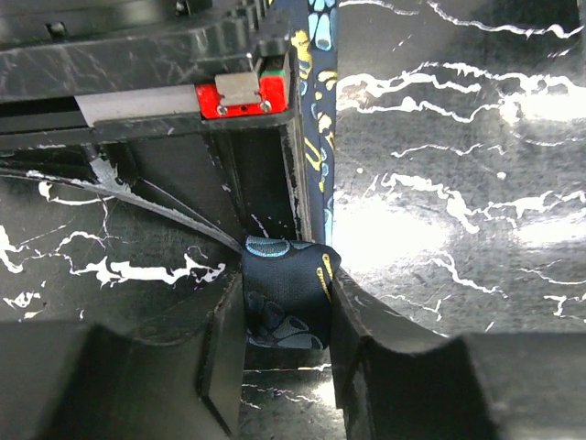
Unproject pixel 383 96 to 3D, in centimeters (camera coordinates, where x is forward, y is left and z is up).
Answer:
(17.8, -4.4, 6.3)

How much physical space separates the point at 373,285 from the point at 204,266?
0.257ft

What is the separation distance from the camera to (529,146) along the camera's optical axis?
0.184 metres

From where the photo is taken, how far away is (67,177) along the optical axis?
0.109m

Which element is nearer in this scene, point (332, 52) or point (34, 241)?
point (34, 241)

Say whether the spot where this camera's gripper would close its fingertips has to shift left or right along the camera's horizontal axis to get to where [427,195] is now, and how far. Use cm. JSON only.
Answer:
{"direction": "right", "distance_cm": 6.7}

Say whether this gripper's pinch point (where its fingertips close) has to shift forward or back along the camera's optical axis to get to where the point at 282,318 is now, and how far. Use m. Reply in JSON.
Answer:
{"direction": "back", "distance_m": 0.022}

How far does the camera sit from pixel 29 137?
8.9cm

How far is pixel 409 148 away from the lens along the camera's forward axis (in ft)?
0.580

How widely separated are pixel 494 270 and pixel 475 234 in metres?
0.020

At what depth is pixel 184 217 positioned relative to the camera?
12.7 centimetres

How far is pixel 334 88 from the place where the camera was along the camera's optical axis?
175 mm

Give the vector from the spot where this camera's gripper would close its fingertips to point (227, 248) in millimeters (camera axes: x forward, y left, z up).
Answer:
(13, 28, 8)

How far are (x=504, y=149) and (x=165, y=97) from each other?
6.76 inches

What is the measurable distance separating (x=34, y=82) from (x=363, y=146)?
0.439ft

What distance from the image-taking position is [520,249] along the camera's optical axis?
0.582 feet

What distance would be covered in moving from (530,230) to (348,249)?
9.5 cm

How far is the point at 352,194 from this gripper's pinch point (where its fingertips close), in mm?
50

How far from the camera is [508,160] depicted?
0.182 metres

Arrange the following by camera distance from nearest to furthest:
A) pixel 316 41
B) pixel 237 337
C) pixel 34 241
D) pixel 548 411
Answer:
pixel 548 411 → pixel 237 337 → pixel 34 241 → pixel 316 41

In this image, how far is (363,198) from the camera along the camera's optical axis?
172mm

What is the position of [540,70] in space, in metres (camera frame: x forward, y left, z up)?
(0.189, -0.132, 0.082)

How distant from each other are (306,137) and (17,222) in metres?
0.132

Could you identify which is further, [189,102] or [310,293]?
[310,293]

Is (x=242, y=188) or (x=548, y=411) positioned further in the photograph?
(x=242, y=188)

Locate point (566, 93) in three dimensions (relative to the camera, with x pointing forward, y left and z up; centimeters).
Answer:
(18.9, -14.6, 7.0)

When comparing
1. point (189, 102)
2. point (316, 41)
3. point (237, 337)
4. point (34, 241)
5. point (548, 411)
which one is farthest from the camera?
point (316, 41)
